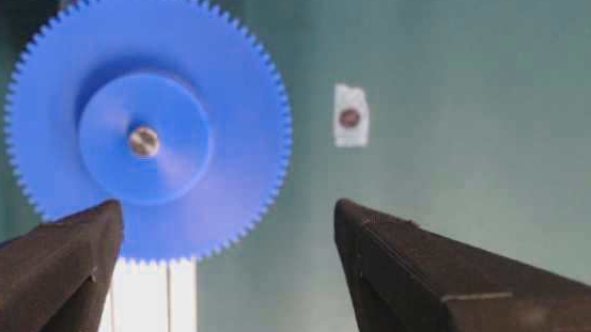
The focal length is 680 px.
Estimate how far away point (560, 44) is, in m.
0.363
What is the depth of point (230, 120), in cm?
29.9
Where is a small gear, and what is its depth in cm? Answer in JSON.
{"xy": [149, 103], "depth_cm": 28.8}
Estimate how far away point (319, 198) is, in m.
0.383
